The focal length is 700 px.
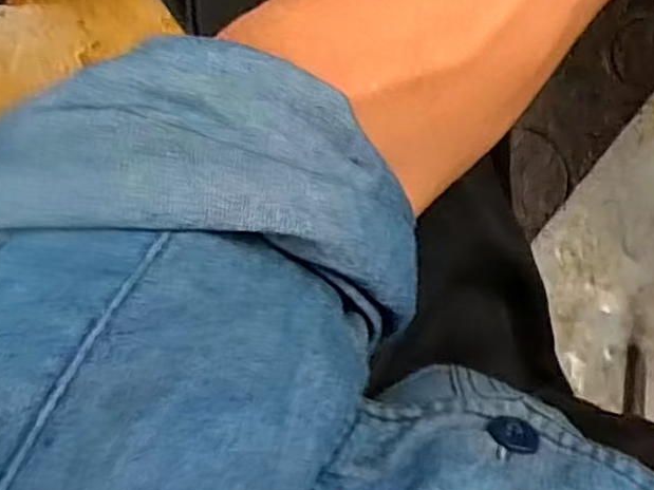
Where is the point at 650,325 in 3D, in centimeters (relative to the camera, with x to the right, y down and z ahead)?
(39.8, 10.1, 81.0)

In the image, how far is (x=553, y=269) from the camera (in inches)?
32.04

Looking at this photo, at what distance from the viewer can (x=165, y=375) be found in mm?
162

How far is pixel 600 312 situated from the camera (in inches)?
32.34

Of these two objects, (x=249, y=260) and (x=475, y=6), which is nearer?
(x=249, y=260)

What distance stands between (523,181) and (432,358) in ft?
1.551

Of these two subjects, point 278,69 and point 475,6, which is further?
point 475,6

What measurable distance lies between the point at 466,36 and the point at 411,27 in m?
0.018

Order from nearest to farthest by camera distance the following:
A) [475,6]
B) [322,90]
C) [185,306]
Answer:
1. [185,306]
2. [322,90]
3. [475,6]

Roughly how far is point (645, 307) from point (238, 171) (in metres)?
0.755

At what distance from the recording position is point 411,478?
0.721 feet

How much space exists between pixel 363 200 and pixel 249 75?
44mm

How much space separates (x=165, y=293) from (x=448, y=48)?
0.354 feet

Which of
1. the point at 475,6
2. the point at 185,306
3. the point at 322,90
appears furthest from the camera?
the point at 475,6

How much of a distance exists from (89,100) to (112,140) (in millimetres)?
17

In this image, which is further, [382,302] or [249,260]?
[382,302]

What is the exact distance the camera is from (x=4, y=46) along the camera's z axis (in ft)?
3.048

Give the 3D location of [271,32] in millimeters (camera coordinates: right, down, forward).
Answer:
(-15, -64, 209)

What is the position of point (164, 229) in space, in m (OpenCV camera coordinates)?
(-0.035, -0.005, 0.172)

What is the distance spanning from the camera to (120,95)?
0.608 feet

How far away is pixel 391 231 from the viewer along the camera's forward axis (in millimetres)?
201

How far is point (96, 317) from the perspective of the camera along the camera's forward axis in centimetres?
16.0

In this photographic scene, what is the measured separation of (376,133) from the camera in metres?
0.210
